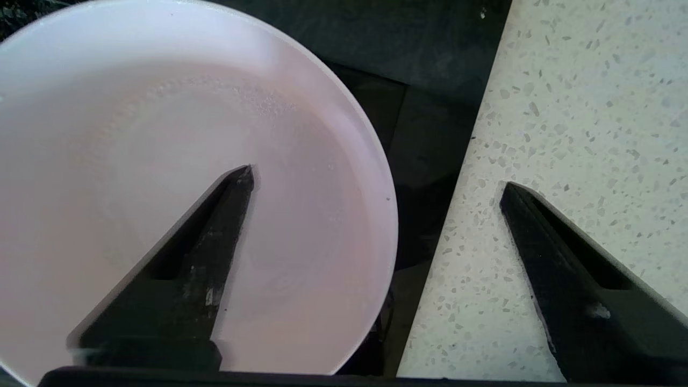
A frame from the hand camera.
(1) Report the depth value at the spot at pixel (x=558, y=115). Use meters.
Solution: 0.16 meters
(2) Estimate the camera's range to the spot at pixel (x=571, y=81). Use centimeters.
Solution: 16 centimeters
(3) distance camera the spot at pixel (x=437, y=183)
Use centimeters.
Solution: 16 centimeters
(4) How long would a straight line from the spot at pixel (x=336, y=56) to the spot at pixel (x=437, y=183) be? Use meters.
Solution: 0.07 meters
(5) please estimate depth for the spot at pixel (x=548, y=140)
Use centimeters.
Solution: 16 centimeters
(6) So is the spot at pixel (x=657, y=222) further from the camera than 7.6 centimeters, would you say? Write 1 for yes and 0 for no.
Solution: 1
